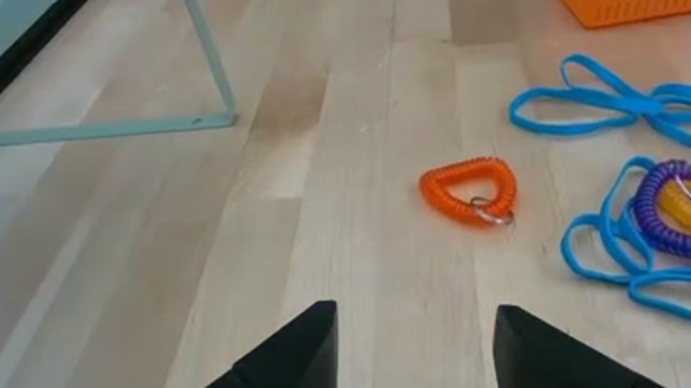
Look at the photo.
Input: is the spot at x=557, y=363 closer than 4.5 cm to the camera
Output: No.
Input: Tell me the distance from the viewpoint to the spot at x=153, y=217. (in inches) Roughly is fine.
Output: 13 in.
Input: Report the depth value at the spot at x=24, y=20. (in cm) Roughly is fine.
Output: 19 cm.
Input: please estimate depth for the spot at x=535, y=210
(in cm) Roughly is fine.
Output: 28 cm.
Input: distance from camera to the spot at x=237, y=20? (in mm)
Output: 538 mm.
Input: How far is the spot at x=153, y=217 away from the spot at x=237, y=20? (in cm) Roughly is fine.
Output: 27 cm.
